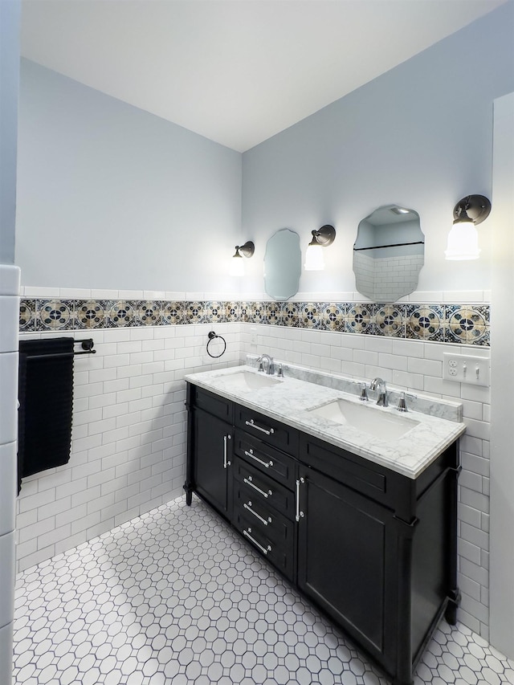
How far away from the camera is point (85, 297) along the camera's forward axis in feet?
6.06

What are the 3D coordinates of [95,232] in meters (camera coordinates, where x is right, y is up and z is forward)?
(-0.93, 0.63, 1.88)

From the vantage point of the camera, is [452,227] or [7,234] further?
[452,227]

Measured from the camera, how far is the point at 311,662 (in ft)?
4.25

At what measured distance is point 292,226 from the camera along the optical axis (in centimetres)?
221

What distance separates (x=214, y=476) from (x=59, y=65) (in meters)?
2.38

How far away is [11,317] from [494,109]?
180cm

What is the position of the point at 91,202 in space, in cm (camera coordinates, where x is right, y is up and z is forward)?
(-94, 79, 185)

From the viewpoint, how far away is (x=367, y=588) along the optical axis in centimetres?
121

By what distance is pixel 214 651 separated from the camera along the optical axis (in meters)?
1.34

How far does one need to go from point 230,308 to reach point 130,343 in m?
0.84

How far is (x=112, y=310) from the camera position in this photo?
6.41ft

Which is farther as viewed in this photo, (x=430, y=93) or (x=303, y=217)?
(x=303, y=217)

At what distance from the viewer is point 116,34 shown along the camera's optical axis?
1.49 metres

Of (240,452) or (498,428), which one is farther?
(240,452)

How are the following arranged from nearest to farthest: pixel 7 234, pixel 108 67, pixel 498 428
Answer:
pixel 7 234 < pixel 498 428 < pixel 108 67

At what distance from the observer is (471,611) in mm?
1428

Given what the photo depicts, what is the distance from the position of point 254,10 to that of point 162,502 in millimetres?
2743

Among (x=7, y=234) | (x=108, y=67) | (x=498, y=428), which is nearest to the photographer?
(x=7, y=234)

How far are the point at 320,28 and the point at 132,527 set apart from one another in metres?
2.83

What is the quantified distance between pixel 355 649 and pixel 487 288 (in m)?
1.56

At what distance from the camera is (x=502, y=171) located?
1.30 meters

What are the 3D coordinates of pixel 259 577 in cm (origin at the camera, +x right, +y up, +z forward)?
(1, -122, 170)
